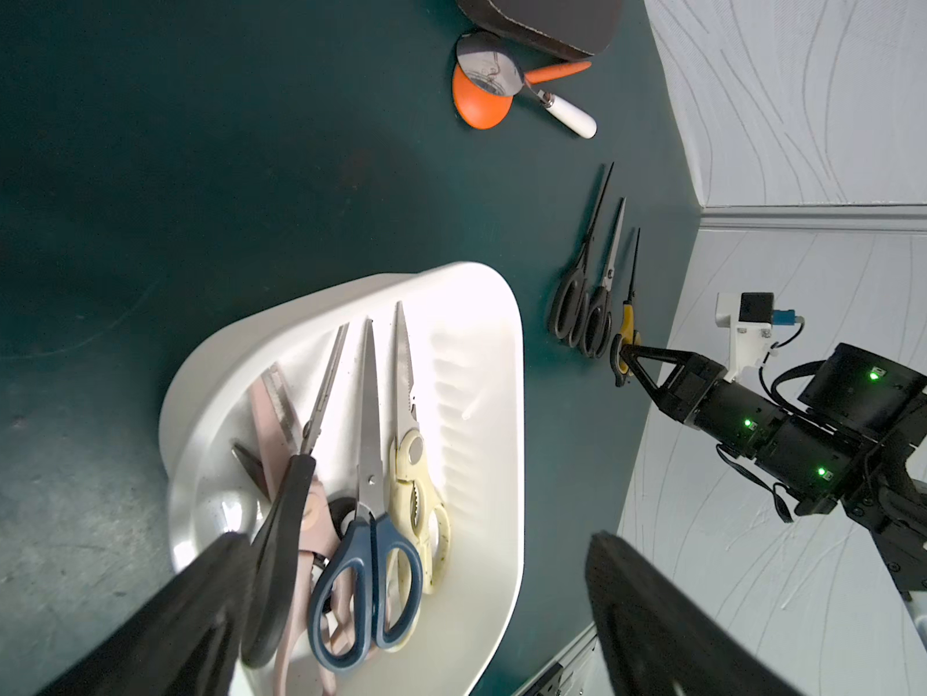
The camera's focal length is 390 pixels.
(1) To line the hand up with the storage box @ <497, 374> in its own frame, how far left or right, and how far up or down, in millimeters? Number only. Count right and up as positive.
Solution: 40, -23
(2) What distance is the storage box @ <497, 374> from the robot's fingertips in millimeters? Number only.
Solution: 126
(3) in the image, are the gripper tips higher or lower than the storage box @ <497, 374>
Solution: lower
